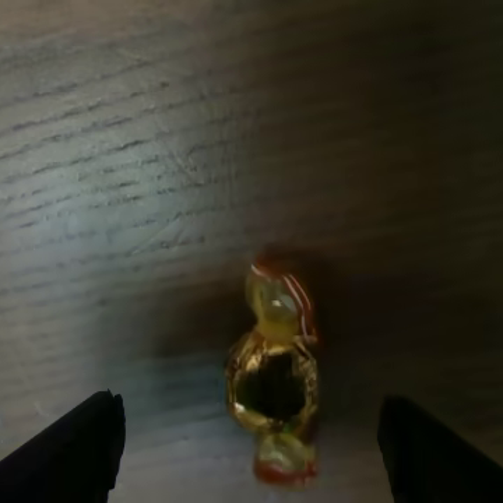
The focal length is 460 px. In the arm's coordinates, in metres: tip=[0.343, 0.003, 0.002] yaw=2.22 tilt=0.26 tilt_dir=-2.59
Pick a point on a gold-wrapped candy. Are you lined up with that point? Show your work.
Gold-wrapped candy: at (270, 368)
Going straight down, the gripper lands at: (258, 394)
Gap right in the image ≈ 0.002 m
Gap up in the image ≈ 0.006 m
Image right, in the arm's axes = (cos(yaw), sin(yaw)) = (cos(2.22), sin(2.22)) = (-0.605, 0.797)
Image up, in the arm's axes = (-sin(yaw), cos(yaw)) = (-0.797, -0.605)
Move = gap right × image right + gap up × image up = 0.002 × (-0.605, 0.797) + 0.006 × (-0.797, -0.605) = (-0.006, -0.002) m
Target = tip + move = (0.343, 0.003) + (-0.006, -0.002) = (0.337, 0.001) m
Distance to move = √((-0.006)² + (-0.002)²) = 0.006 m
Lined up (within 0.02 m)? 0.006 < 0.02, so yes
